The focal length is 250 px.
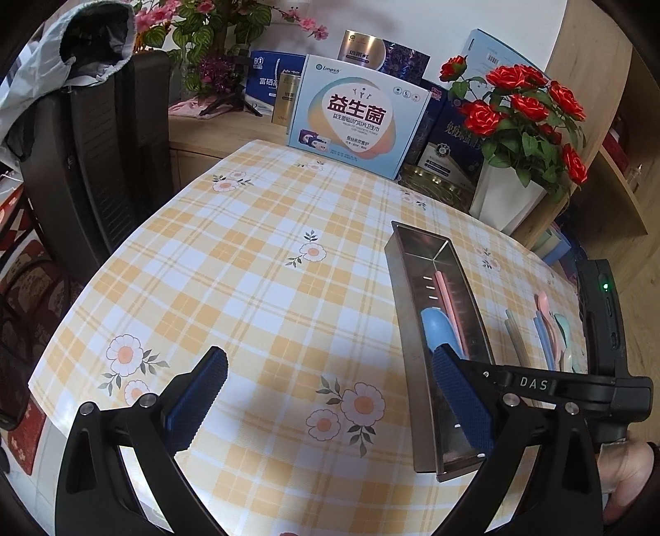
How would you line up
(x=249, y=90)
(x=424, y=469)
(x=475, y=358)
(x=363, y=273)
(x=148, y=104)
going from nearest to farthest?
(x=424, y=469), (x=475, y=358), (x=363, y=273), (x=148, y=104), (x=249, y=90)

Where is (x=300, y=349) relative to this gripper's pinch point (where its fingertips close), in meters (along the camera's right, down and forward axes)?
(-0.025, 0.032, 0.089)

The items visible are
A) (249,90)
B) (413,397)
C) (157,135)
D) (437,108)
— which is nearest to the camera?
(413,397)

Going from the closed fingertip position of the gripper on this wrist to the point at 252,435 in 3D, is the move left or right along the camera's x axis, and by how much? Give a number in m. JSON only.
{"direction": "left", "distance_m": 0.058}

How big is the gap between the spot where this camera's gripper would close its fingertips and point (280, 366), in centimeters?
9.5

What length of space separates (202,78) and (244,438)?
91.0 centimetres

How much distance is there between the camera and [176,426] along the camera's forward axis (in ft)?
0.191

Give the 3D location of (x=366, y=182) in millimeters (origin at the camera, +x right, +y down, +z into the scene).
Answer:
(74, -176, 461)

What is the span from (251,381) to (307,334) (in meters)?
0.069

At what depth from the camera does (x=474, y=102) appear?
365 millimetres

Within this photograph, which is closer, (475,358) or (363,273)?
(475,358)

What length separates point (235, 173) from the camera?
0.376 metres

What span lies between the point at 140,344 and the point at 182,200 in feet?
0.712

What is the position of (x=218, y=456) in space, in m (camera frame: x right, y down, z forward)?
(-0.082, 0.137, 0.141)

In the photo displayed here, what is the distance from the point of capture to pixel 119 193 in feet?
1.255

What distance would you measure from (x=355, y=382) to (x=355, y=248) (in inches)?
6.82

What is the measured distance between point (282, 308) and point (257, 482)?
0.162 meters

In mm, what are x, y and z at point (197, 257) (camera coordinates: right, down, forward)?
(-144, -18, 253)

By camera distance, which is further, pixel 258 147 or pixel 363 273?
pixel 258 147

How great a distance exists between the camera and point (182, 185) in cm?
58.2

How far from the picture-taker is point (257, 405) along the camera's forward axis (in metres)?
0.177

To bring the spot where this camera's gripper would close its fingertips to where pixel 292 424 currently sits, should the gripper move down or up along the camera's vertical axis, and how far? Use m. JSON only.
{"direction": "down", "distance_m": 0.083}

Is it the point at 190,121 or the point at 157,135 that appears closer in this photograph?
the point at 157,135

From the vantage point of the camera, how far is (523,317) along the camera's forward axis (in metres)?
0.336

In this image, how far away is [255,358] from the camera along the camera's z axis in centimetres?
20.3

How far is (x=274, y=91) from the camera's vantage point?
0.628m

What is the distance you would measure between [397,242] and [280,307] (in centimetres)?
15.2
